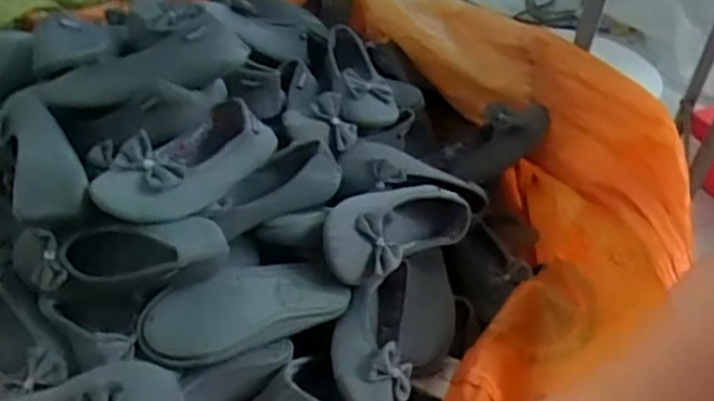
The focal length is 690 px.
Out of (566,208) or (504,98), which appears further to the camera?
(504,98)

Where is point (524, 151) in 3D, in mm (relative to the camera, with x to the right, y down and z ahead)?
(260, -76, 1077)

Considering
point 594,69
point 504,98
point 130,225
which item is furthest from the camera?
point 504,98

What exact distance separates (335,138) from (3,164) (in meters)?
0.416

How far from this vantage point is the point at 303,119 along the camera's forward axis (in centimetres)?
94.0

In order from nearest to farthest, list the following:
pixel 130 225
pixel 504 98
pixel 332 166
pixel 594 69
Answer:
pixel 130 225 < pixel 332 166 < pixel 594 69 < pixel 504 98

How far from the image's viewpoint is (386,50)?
51.57 inches

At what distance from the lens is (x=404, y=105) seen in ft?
3.477

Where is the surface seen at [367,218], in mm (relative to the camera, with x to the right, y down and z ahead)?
(13, 21, 803)

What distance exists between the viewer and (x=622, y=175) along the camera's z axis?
0.850 m

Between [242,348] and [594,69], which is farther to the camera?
[594,69]

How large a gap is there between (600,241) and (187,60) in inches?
22.80

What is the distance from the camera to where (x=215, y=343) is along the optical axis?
740 millimetres

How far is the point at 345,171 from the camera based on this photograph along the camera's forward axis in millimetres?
908

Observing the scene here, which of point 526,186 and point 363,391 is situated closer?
point 363,391

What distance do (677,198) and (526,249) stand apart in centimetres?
36.9

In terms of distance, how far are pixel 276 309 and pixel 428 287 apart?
0.815 feet

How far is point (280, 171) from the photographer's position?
0.875 metres

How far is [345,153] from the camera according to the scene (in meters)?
0.932

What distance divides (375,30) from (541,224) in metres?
0.474

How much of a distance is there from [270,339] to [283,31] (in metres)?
0.579

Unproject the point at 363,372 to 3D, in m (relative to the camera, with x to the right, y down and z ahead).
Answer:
(0.007, 0.188, 0.758)

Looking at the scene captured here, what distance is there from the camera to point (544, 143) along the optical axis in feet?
3.449
